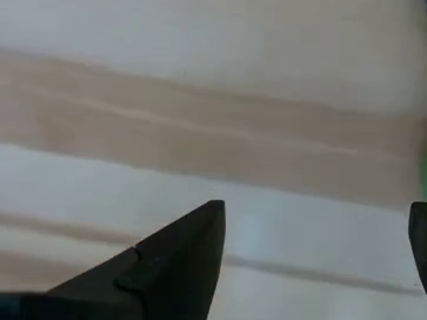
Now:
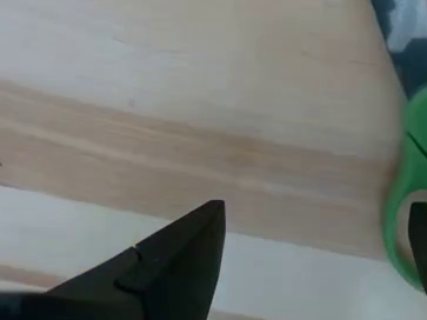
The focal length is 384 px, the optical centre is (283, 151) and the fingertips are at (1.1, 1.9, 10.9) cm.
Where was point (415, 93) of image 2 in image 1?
out of view
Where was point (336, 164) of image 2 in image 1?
[375, 120]
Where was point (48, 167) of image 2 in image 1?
[108, 137]
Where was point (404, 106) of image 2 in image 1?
out of view
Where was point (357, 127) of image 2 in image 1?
[396, 83]
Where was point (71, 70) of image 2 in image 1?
[126, 46]
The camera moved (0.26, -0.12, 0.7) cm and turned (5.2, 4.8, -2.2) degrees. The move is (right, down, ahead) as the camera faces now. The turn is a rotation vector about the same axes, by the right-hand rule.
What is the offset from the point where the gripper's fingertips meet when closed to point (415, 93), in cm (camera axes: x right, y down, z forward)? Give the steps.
In image 1: out of view, so can't triangulate
Estimated depth ~ 10.3 cm
Right of the camera = (x - centre x) * depth / focal length = (415 - 283) * 10.3 / 384 = 3.5 cm
Down from the camera = (y - centre y) * depth / focal length = (93 - 151) * 10.3 / 384 = -1.6 cm
From the fingertips = (right, down, depth) - fingertips = (3.5, -1.6, 10.3) - (1.1, 1.9, 10.9) = (2.4, -3.5, -0.6) cm
Would closing now pinch that exact spot? no
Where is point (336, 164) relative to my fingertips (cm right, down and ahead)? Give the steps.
In image 1: (375, 120)
Lens distortion: small
Without the rotation = (375, 120) rotated by (-5.2, -4.8, 2.2) degrees = (342, 158)
Shift in x = 342 - 336 = 6 px, too small to triangulate
Estimated depth ~ 11.9 cm
Right of the camera = (x - centre x) * depth / focal length = (336 - 283) * 11.9 / 384 = 1.6 cm
Down from the camera = (y - centre y) * depth / focal length = (164 - 151) * 11.9 / 384 = 0.4 cm
From the fingertips = (right, down, depth) - fingertips = (1.6, 0.4, 11.9) - (1.1, 1.9, 10.9) = (0.5, -1.5, 1.0) cm
Would closing now pinch that exact spot? maybe
